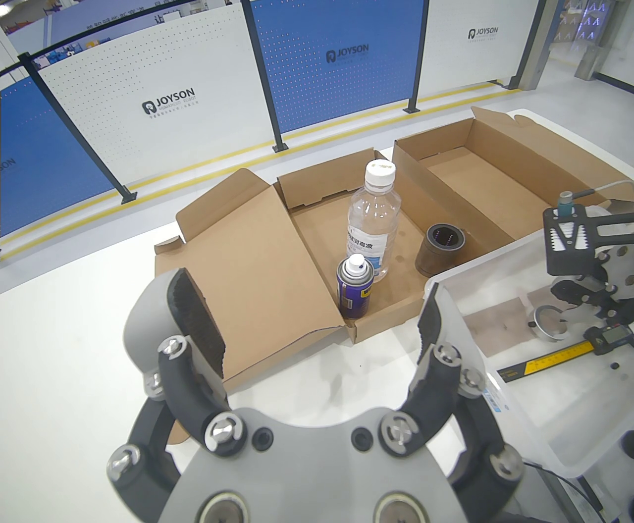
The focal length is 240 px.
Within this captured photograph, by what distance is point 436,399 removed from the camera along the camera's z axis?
0.227 ft

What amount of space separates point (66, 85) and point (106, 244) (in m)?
1.116

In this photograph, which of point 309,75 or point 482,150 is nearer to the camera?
point 482,150

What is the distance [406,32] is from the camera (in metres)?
1.882

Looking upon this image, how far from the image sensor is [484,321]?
0.319 meters

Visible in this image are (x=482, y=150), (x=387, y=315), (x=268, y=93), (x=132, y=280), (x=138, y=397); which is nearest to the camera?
(x=387, y=315)

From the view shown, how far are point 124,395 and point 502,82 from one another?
4178mm

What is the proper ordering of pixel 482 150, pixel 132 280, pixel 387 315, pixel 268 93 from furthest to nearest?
pixel 268 93 → pixel 482 150 → pixel 132 280 → pixel 387 315

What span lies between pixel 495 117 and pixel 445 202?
344 millimetres

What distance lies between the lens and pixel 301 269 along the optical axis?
1.077ft

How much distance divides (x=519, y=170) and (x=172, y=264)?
70.9 cm

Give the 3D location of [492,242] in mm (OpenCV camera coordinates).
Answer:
(272, -45, 348)

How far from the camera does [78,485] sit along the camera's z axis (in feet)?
0.843

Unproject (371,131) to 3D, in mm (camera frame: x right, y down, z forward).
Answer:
(567, -1349, 2234)

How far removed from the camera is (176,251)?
0.454m

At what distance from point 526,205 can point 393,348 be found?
1.293 feet

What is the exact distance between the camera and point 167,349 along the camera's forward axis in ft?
0.277

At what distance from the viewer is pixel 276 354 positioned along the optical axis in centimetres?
23.9

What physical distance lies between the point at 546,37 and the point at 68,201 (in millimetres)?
4903

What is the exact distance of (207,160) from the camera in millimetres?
2163

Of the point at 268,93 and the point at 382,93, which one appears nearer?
the point at 268,93

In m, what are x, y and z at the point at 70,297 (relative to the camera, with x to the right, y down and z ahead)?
(-0.468, 0.050, 0.430)

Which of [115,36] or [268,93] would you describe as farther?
[268,93]
